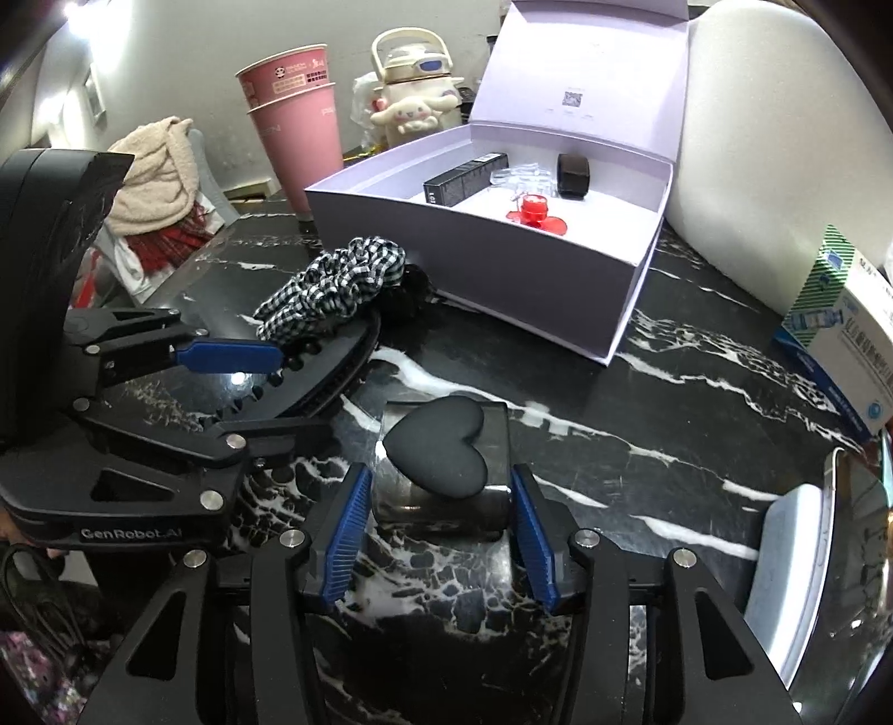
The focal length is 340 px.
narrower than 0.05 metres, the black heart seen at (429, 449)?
yes
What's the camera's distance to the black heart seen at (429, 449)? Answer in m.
0.102
